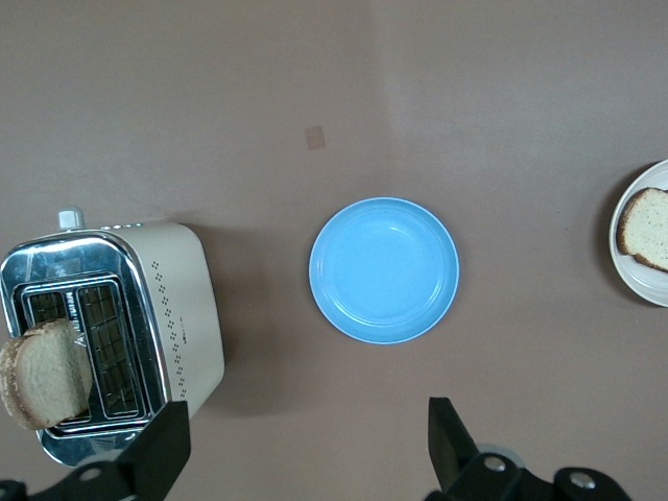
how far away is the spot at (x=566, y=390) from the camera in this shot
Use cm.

56.9 centimeters or so.

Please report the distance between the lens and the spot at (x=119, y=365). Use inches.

Approximately 17.2 inches.

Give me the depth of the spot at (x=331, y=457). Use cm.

Looks like 60.5 centimeters.

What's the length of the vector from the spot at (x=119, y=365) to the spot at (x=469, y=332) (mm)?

It's about 442 millimeters.

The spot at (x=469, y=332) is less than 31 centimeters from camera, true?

nope

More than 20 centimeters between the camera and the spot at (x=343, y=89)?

yep

